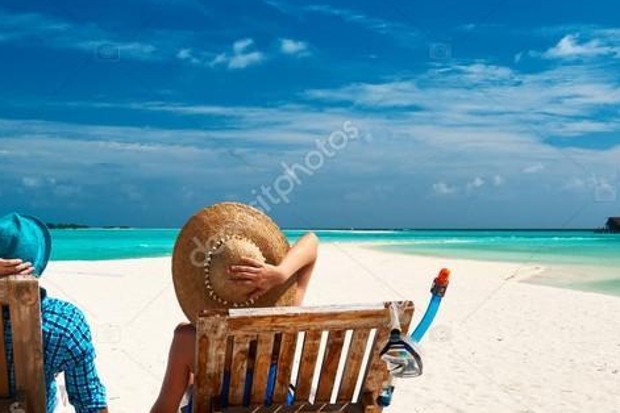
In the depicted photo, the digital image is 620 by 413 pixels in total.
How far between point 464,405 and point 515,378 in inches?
52.8

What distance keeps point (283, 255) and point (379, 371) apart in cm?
73

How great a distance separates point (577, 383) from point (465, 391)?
1229 millimetres

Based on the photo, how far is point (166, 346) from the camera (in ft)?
29.7

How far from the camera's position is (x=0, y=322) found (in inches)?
124

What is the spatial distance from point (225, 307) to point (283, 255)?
39 centimetres

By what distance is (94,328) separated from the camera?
10234 millimetres

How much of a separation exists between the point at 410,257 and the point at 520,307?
19.8 m

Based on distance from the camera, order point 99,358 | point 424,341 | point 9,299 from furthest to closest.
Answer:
point 424,341 → point 99,358 → point 9,299

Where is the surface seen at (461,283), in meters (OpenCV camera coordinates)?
(3.58, 1.90, 18.98)

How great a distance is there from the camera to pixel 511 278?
2186cm

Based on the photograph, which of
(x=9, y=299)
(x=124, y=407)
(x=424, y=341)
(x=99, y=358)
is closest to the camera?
(x=9, y=299)

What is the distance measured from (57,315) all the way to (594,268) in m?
27.3

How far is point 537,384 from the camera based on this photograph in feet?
24.8

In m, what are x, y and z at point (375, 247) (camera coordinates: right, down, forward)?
(3.70, 2.51, 45.38)

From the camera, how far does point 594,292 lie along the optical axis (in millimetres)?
18010

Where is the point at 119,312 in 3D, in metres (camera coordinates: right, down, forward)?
(-3.10, 1.72, 11.97)

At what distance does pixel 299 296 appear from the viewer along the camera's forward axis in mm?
3852

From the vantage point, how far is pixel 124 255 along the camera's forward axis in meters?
35.4

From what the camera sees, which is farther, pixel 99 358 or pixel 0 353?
pixel 99 358

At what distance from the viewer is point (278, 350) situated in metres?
3.48

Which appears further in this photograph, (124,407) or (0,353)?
(124,407)

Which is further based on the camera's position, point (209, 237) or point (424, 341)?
point (424, 341)
